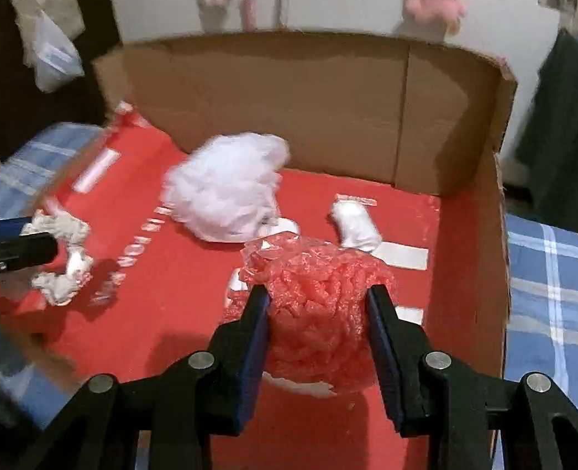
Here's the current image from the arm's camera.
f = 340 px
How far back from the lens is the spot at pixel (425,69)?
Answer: approximately 20.7 cm
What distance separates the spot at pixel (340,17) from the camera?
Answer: approximately 97.5 cm
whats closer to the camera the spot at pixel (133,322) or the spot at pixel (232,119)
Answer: the spot at pixel (133,322)
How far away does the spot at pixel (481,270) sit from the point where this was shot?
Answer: approximately 18.2 cm
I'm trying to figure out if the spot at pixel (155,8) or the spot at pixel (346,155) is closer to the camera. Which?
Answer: the spot at pixel (346,155)
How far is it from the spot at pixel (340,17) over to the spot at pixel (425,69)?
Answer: approximately 98.5 cm
